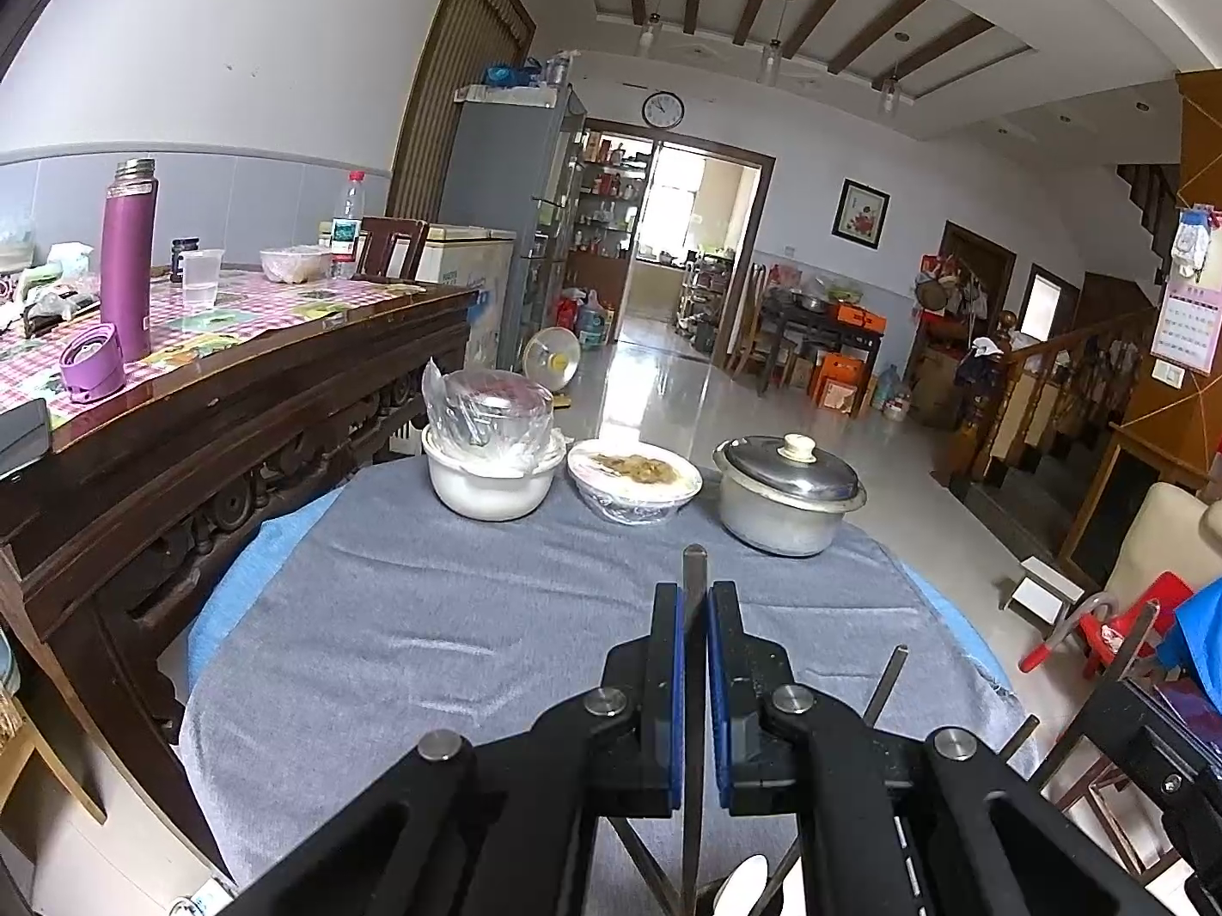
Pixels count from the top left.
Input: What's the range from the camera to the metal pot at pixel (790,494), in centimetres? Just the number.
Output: 65.2
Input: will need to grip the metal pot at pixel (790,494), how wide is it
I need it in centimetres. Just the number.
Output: 20.0
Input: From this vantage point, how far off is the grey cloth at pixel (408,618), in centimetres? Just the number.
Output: 42.3
